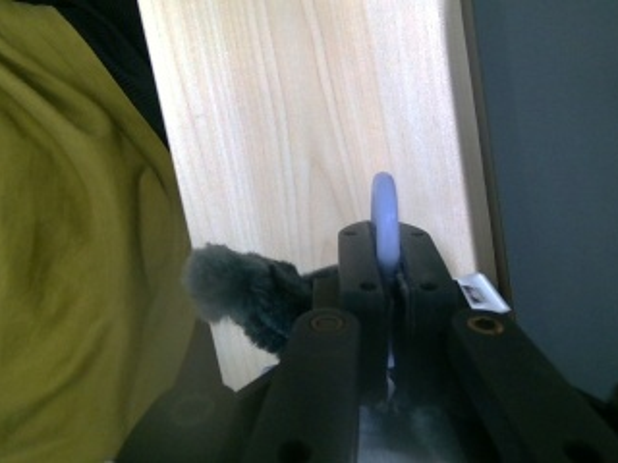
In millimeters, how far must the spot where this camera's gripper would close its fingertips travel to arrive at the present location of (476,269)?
103

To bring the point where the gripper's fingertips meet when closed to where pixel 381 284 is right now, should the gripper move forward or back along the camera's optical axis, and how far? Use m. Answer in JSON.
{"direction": "back", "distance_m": 0.029}

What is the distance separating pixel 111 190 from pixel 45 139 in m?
0.061

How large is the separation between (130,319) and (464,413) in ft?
0.820

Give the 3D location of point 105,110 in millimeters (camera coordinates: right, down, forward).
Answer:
(-138, -82, 296)

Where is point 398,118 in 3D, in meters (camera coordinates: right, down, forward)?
(0.042, -0.052, 0.192)

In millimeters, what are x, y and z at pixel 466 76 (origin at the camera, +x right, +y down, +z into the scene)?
(71, -70, 183)

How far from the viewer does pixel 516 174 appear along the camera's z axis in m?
0.182

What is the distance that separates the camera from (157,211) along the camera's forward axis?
281 mm

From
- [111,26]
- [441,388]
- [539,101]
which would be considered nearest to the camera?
[441,388]

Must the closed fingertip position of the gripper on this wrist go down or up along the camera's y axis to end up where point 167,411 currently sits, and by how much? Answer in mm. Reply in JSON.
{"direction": "down", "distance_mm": 18}

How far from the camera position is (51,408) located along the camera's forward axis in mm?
300

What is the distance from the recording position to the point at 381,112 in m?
0.193

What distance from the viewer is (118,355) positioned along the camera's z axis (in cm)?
28.4

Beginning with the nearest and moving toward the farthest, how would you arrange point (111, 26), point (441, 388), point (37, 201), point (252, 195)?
point (441, 388)
point (252, 195)
point (37, 201)
point (111, 26)

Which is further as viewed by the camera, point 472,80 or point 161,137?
point 161,137

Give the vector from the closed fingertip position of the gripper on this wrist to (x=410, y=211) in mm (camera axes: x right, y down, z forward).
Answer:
(30, -16, 85)

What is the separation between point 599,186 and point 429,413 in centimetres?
15.2

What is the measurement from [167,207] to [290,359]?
239 millimetres

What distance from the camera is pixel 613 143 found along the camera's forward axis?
0.172 meters

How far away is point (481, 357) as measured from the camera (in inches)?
2.46

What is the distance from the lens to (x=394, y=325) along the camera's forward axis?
0.290 feet

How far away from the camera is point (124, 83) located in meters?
0.297

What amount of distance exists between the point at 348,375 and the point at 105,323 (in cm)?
25.4

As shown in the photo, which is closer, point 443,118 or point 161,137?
point 443,118

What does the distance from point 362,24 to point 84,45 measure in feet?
0.690

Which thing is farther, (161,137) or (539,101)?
(161,137)
